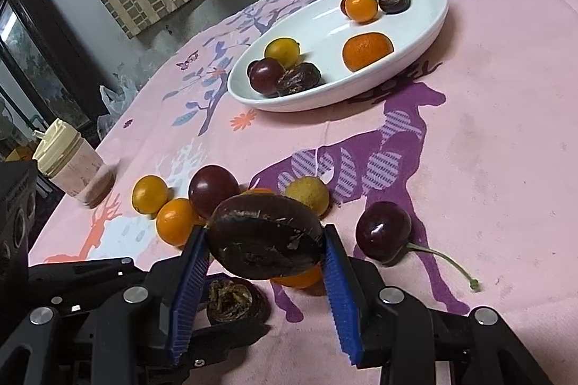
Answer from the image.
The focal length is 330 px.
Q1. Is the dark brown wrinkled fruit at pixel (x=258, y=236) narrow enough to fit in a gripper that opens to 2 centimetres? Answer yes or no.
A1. no

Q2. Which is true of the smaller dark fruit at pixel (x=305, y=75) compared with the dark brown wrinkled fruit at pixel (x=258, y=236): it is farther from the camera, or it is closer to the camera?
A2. farther

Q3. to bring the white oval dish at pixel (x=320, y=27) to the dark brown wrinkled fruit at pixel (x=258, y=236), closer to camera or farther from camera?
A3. closer

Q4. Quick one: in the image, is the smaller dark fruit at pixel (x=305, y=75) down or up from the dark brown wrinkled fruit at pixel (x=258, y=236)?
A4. up

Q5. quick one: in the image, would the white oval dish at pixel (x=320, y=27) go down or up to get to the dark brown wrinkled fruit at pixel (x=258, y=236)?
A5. down

